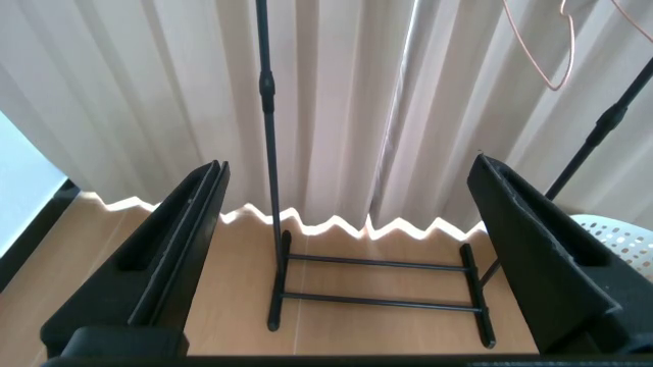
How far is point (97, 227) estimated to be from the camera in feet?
4.711

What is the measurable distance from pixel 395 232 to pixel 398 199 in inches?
8.20

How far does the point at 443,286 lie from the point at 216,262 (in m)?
0.902

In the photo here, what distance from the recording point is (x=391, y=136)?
108.2 centimetres

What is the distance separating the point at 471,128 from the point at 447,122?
0.290ft

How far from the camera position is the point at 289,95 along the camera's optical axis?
101.0 cm

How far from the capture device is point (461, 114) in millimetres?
996

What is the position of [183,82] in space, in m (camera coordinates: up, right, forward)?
(0.300, -0.424, 0.992)

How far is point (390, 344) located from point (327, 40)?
0.994 metres

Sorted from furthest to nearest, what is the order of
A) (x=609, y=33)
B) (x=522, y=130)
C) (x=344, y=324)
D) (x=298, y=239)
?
1. (x=298, y=239)
2. (x=344, y=324)
3. (x=522, y=130)
4. (x=609, y=33)

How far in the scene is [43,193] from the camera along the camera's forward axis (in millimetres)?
1352

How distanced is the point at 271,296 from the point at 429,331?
582 millimetres

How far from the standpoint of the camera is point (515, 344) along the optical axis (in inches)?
45.63

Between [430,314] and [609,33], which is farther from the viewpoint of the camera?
[430,314]

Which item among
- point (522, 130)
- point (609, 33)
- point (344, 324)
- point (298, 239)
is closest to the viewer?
point (609, 33)

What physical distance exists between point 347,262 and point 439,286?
0.368 metres

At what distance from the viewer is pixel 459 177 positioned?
1276 millimetres

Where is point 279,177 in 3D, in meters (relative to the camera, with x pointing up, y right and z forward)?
(0.018, -0.178, 1.283)

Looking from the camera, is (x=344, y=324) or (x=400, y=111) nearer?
(x=400, y=111)

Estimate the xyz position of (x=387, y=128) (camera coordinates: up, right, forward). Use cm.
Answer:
(17.0, 19.4, 105.7)

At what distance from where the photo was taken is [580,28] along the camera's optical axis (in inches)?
31.49

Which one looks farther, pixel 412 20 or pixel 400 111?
pixel 400 111

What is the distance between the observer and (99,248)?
4.468 ft
